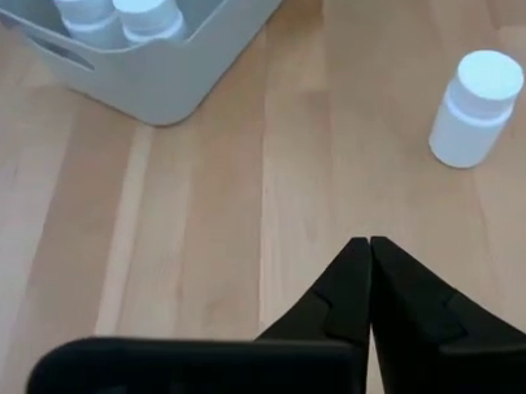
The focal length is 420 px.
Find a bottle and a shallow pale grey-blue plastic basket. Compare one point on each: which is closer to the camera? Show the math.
Bottle: at (475, 109), depth ≈ 23.1 cm
Shallow pale grey-blue plastic basket: at (152, 78), depth ≈ 25.7 cm
Depths: 23.1 < 25.7
Closer: bottle
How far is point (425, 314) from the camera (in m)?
0.07
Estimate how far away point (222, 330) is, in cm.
23.3
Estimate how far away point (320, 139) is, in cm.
29.3
